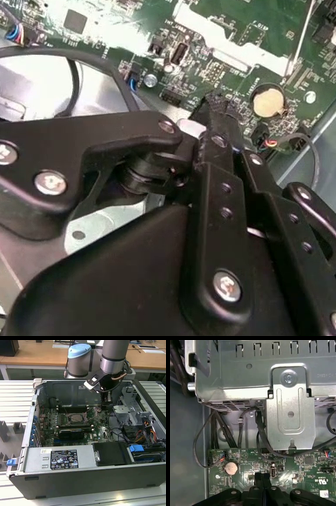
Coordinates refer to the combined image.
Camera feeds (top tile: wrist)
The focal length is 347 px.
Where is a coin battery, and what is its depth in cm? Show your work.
Pixel: (268, 99)
Edge pixels: (251, 101), (284, 101)
Size in pixels = 284 - 251 = 33 px
Actual size ≈ 2.0 cm
Depth = focal length * actual size / size in pixels = 347 * 2.0 / 33 = 21.0 cm
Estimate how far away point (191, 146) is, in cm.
12.8
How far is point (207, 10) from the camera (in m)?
0.19
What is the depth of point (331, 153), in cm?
22.8
